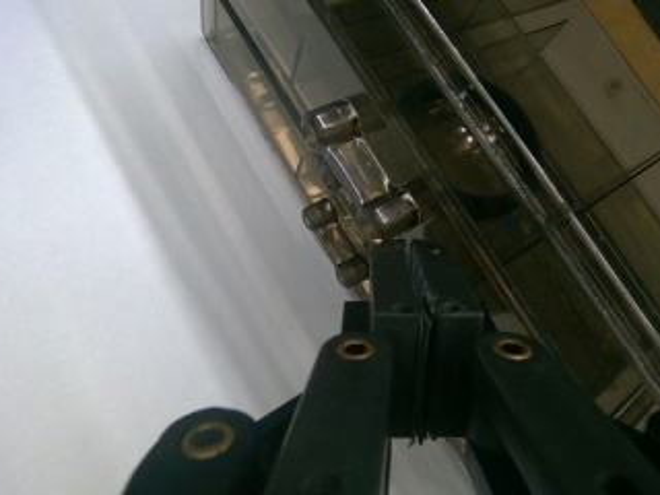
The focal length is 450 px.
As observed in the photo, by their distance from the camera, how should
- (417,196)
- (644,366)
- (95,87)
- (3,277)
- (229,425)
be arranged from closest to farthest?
(229,425)
(644,366)
(417,196)
(3,277)
(95,87)

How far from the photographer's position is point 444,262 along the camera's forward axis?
9.3 cm

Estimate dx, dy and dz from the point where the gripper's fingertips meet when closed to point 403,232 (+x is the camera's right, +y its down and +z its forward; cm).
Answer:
(0.2, -1.3, 1.3)

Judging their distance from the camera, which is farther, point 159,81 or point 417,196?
point 159,81

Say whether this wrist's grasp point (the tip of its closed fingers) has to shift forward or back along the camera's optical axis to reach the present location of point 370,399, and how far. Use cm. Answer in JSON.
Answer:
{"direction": "back", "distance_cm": 5.1}

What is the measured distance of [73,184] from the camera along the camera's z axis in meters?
0.173

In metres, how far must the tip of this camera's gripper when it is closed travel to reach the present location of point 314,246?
0.081

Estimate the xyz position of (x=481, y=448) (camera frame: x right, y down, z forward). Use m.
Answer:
(0.024, 0.032, 0.069)

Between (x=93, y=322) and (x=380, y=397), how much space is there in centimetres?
13.2

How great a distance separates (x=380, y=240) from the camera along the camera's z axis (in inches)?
4.92

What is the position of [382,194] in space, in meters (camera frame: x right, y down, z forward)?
(0.015, -0.015, 0.126)

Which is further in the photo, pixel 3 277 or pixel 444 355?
pixel 3 277

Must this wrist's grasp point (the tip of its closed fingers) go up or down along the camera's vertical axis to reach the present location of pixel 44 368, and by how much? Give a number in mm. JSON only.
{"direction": "down", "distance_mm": 30}

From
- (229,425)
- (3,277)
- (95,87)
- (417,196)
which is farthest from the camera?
(95,87)

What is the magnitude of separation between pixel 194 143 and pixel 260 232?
0.047 m

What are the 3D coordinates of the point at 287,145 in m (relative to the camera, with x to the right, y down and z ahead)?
(-0.016, -0.041, 0.182)

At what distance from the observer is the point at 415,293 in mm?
83

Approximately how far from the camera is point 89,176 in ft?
0.576

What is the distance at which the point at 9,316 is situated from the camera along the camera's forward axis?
6.06 inches

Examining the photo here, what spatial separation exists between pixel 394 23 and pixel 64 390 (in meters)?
0.148

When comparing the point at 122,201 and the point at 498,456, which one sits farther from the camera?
the point at 122,201

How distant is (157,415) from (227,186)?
0.089 meters

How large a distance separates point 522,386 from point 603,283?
43 mm

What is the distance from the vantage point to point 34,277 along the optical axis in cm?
16.0

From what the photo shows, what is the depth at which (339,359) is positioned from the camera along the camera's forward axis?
0.225 ft

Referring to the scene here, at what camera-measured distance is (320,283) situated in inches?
7.19

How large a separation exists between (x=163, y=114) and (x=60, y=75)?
41 millimetres
